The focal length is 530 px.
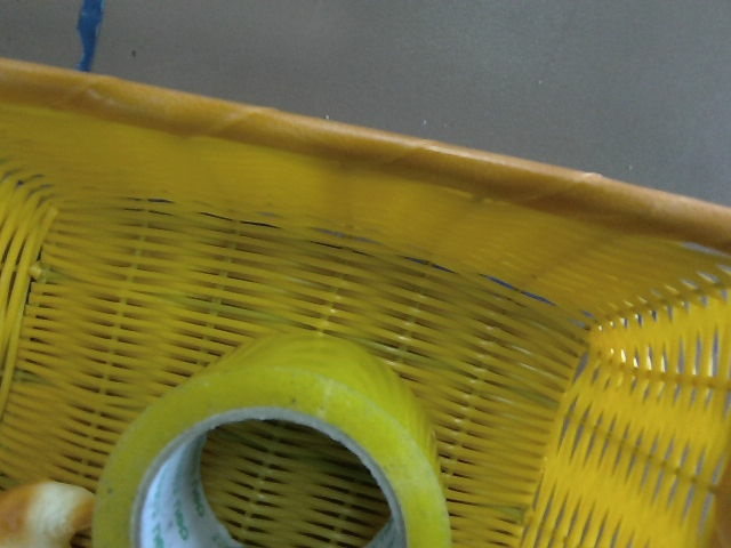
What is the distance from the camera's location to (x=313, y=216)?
189 millimetres

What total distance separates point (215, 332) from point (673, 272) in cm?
15.8

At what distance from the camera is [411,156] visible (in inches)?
5.49

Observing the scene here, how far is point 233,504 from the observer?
207 mm

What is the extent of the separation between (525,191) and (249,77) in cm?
12.7

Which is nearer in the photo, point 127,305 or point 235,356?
point 235,356

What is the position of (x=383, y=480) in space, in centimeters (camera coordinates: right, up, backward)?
(0.5, -6.0, -15.3)

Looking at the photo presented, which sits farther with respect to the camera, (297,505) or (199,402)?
(297,505)

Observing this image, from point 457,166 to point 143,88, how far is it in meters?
0.088

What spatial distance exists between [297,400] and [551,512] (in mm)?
110

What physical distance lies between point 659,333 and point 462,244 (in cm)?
6.9

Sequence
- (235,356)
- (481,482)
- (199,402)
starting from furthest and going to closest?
1. (481,482)
2. (235,356)
3. (199,402)

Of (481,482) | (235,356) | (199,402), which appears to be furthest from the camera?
(481,482)

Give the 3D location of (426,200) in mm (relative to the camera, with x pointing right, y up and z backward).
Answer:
(18, 21, -155)

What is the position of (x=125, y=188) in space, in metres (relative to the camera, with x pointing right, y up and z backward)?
(-0.089, 0.031, -0.194)

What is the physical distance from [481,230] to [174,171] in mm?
101

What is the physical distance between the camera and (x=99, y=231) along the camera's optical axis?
206 millimetres

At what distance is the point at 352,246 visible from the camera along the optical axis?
19.7 cm

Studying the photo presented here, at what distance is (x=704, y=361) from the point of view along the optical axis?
15.6 cm

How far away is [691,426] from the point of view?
15.5cm

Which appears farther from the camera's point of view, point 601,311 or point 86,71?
point 86,71

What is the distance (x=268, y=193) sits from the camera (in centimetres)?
17.6

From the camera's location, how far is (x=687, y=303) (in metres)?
0.160
